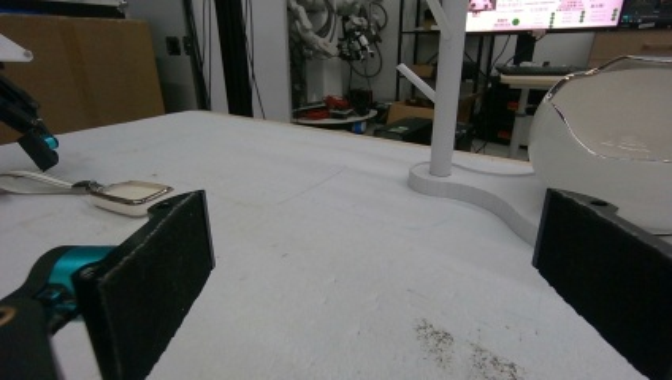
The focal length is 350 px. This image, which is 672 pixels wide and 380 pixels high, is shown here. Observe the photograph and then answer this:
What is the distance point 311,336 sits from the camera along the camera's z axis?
16.4 cm

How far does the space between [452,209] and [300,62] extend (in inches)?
125.14

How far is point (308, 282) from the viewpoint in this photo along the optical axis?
0.201m

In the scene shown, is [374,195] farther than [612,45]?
No

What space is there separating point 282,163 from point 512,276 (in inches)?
10.60

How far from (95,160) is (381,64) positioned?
11.329 ft

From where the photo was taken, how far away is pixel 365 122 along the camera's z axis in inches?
128.59

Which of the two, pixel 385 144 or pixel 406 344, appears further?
pixel 385 144

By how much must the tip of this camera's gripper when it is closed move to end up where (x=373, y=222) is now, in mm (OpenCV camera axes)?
(20, 19, 154)

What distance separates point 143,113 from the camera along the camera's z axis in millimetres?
2056

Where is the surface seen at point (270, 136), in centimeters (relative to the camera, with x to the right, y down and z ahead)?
(-9.7, -7.8, 51.2)

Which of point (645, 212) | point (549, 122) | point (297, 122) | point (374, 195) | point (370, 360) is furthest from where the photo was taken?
point (297, 122)

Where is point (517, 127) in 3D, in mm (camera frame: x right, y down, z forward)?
(871, -298, 1642)

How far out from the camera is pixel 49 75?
1.668m

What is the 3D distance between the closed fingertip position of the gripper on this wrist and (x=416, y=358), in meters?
0.083

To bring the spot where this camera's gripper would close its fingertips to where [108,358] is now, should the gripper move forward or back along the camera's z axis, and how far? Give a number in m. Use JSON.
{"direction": "back", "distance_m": 0.058}

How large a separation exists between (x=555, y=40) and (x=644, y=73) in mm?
2854

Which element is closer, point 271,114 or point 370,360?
point 370,360

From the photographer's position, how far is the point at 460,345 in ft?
0.517

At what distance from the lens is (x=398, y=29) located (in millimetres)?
3303

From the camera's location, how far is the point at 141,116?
2.054 metres

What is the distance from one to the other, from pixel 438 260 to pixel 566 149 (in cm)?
11.2

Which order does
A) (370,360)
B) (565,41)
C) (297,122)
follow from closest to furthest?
(370,360), (565,41), (297,122)

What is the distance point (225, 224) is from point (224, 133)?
11.97 inches

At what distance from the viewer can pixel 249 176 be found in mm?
361

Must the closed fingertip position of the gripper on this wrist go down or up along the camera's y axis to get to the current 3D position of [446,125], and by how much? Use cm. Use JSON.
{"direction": "up", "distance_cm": 6.3}

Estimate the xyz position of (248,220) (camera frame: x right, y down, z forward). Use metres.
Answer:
(-0.069, 0.025, 0.273)
